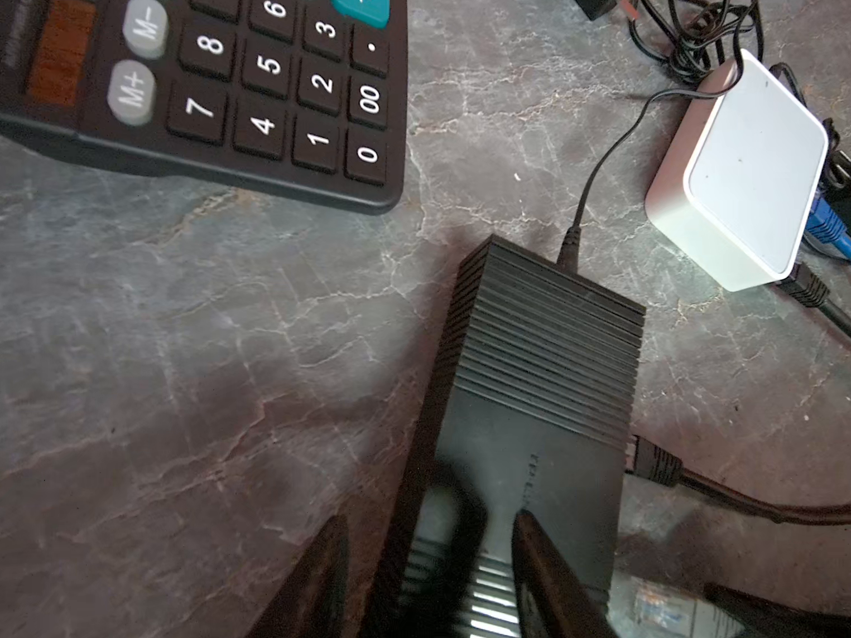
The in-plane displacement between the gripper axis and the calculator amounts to 5.7 cm left and 9.5 cm up.
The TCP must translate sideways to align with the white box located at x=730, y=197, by 14.2 cm right.
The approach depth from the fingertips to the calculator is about 7.9 cm.
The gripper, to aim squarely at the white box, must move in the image up.
